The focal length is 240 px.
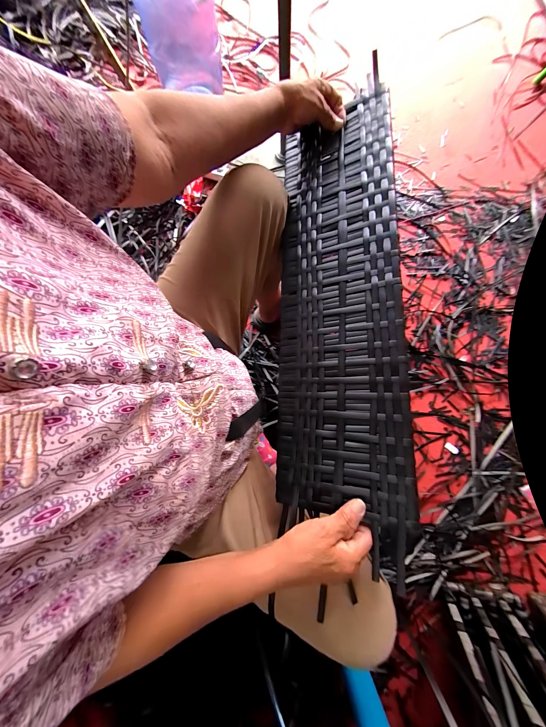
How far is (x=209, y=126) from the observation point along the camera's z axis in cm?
30.3

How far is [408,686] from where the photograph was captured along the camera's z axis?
2.290 feet

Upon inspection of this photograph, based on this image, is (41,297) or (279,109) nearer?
(41,297)

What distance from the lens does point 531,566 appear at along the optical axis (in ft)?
2.410

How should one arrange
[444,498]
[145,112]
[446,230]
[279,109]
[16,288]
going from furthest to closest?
[446,230], [444,498], [279,109], [145,112], [16,288]

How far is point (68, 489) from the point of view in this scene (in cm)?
13.7

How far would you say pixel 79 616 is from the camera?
147mm

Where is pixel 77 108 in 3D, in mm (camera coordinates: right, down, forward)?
(-165, -215, 200)

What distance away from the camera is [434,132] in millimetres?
1030

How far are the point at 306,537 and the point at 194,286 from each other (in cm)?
41.2

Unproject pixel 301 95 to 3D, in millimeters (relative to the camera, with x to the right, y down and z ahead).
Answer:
(44, -413, 365)

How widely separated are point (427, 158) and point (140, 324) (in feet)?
4.602

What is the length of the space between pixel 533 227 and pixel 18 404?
1524 mm

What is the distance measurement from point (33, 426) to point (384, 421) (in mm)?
330

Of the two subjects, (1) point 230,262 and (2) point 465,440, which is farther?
(2) point 465,440

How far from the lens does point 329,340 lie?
362mm

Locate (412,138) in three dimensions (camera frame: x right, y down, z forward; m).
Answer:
(0.612, -0.987, 1.036)

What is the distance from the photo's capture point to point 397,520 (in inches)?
11.14

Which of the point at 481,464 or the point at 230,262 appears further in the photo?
the point at 481,464

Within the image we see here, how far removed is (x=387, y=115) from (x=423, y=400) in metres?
0.767

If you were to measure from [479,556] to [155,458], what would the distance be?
104.8 cm

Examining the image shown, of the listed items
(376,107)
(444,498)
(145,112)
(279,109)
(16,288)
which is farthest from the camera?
(444,498)

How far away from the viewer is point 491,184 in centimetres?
98.9
